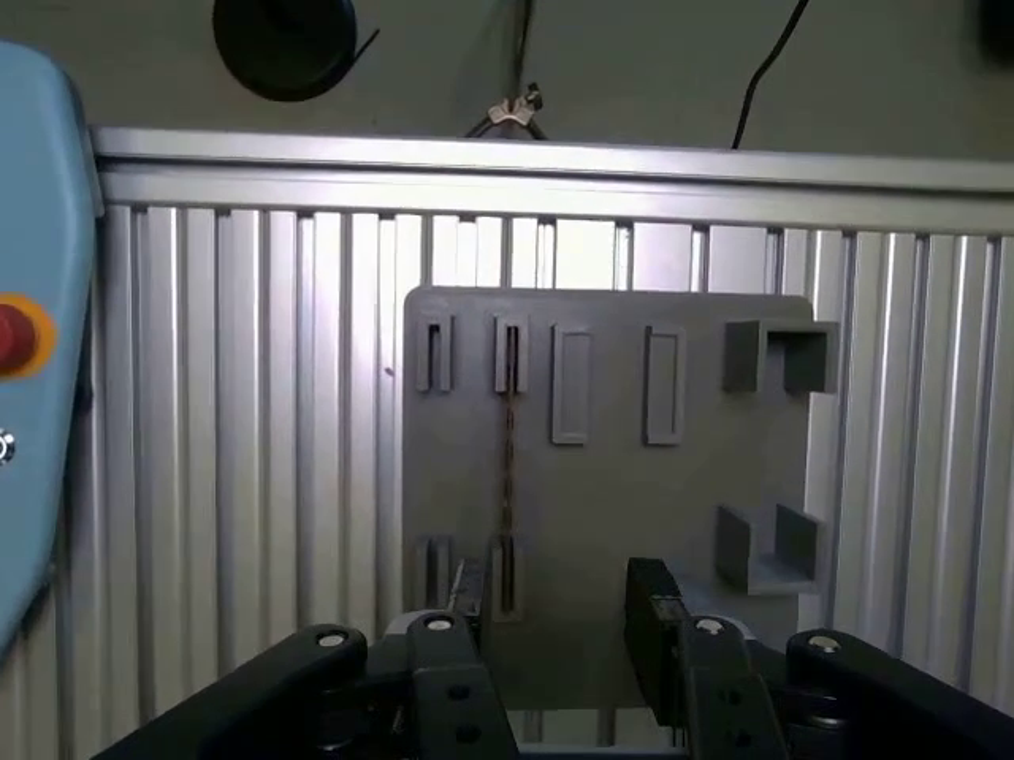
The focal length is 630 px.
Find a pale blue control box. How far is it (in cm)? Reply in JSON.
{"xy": [32, 315], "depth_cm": 27.0}
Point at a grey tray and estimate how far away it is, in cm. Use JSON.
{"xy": [634, 509], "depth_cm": 31.8}
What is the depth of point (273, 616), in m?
0.318
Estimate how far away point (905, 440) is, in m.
0.331
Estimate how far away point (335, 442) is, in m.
0.314
